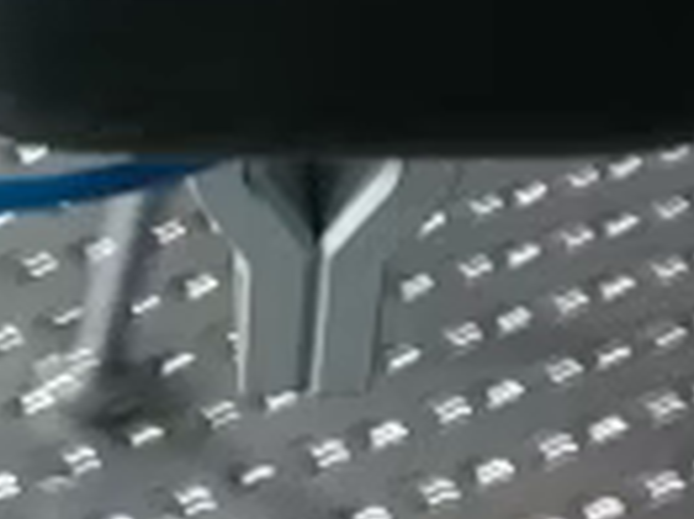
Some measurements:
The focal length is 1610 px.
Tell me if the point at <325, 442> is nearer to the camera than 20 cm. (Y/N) N
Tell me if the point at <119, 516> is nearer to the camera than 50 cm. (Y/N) Y
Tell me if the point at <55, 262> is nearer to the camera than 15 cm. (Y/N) N
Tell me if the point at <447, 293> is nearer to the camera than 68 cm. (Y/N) Y
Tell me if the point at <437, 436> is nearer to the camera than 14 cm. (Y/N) N
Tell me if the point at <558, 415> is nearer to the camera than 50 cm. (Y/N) Y
